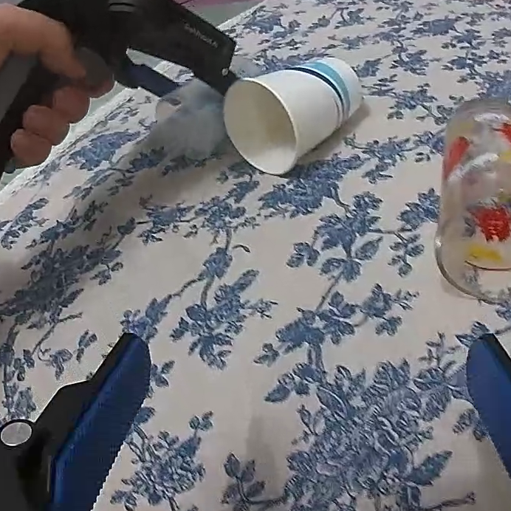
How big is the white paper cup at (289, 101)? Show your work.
Actual size ≈ 10.1 cm
Opposite edges: (236, 148), (339, 60)
Apparent size = √((339 - 236)² + (148 - 60)²) = 135 px
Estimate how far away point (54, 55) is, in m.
0.20
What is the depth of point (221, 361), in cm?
21.1
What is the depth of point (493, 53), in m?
0.40
